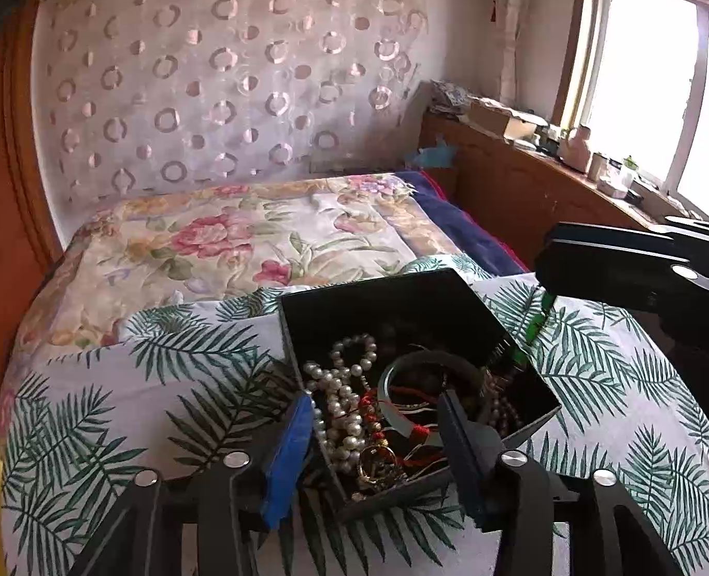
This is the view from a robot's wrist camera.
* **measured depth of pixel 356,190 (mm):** 1186
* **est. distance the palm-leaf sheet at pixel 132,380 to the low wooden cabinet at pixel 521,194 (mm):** 1593
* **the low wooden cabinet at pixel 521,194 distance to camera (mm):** 1343
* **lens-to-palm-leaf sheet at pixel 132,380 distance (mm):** 189
